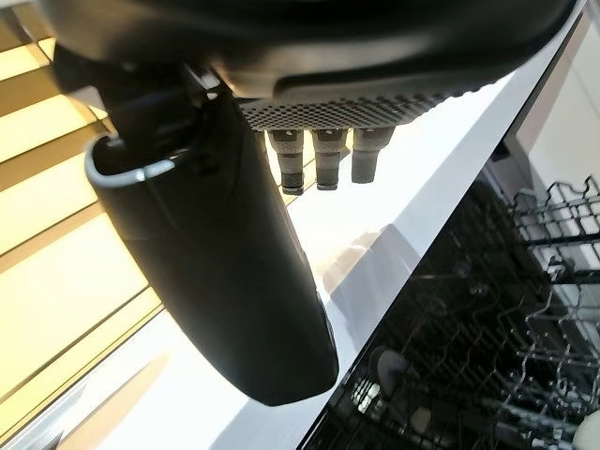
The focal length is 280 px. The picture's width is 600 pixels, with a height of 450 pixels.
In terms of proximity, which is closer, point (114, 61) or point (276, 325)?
point (114, 61)

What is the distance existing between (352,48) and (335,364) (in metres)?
0.10

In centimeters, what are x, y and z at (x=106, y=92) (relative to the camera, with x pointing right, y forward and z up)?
(-3.3, 4.8, 2.4)

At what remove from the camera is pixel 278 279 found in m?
0.07

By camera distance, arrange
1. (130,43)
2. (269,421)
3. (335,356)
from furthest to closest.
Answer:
(269,421)
(335,356)
(130,43)

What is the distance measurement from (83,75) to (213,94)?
0.02 m

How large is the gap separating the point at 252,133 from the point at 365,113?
0.04 meters

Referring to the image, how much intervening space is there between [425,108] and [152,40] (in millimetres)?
69

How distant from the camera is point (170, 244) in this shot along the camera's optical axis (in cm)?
6.0

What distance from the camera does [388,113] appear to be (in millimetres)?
82

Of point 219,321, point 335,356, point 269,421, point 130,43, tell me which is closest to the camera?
point 130,43

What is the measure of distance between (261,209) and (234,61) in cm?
2.8

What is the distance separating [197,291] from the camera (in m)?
0.07

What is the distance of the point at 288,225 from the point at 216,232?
0.072 ft

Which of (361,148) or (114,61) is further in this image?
(361,148)

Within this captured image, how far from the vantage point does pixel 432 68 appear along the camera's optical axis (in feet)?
0.20

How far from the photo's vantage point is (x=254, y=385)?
90 mm

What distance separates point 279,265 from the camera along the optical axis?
7.0 centimetres

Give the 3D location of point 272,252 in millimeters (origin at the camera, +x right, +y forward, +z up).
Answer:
(-7, 68, -4)

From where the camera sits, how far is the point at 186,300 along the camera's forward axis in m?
0.07

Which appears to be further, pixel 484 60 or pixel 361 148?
pixel 361 148

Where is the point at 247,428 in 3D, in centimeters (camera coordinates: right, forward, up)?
(-2.9, 16.1, -11.0)

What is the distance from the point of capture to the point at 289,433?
16.2 cm
